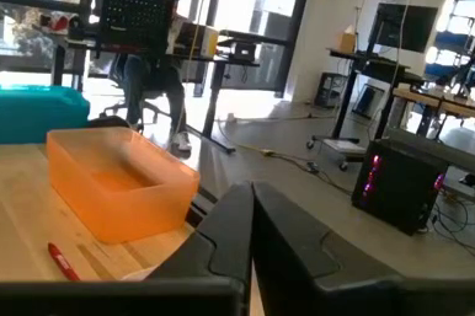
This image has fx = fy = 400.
[request] Is the computer tower located at <401, 176>'s width bigger than 76 centimeters? Reply YES or NO.
[reply] NO.
[request] Need to know the nearer one: the computer tower located at <401, 176> or the red crayon.
[reply] The red crayon.
[request] Let me check the distance from the red crayon located at <57, 256> to the computer tower located at <401, 176>.
[reply] 262 centimeters.
